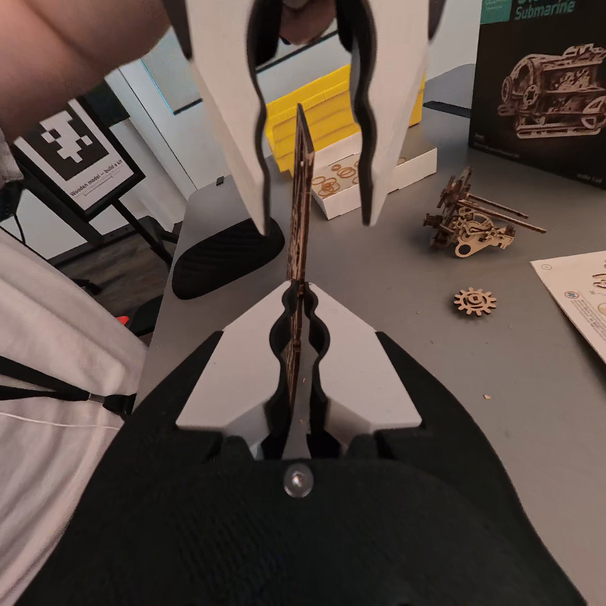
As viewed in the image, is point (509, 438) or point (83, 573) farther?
point (509, 438)

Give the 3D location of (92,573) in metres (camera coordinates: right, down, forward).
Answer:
(-0.033, 0.042, 0.039)

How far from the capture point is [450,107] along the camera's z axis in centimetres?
48.6

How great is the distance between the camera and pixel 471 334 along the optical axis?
205mm

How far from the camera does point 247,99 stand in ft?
0.302

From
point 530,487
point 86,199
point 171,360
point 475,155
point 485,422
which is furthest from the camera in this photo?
point 86,199

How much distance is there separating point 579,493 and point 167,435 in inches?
8.03

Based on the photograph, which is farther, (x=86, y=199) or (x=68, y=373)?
(x=86, y=199)

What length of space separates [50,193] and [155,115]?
157.0cm

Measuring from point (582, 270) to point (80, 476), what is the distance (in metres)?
0.470

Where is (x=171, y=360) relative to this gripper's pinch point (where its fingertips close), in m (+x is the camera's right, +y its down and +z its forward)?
(-0.154, 0.081, 0.148)

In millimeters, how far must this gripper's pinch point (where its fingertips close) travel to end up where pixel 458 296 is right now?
151

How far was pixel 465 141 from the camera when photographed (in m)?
0.393

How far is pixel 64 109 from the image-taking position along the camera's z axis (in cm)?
63.8

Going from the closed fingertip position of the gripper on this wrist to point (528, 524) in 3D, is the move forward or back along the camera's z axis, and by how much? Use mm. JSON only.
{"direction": "back", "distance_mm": 105}

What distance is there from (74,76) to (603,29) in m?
0.469

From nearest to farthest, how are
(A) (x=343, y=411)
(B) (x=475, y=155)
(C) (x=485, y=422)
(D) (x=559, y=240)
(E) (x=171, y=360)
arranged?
1. (A) (x=343, y=411)
2. (C) (x=485, y=422)
3. (D) (x=559, y=240)
4. (E) (x=171, y=360)
5. (B) (x=475, y=155)

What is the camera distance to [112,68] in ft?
0.873

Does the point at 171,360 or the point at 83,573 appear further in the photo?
the point at 171,360

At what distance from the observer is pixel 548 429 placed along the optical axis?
0.503ft

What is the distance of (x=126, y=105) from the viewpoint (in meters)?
2.096

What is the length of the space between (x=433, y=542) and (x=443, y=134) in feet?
1.799

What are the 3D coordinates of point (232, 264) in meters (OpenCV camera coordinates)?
(-0.100, -0.054, 0.362)

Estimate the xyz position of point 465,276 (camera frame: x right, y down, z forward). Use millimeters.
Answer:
(154, -25, 241)

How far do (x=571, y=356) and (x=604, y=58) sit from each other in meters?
0.249

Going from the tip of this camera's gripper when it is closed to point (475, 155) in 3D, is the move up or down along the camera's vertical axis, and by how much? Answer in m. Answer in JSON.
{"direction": "up", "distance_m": 0.196}

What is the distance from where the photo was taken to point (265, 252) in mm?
359
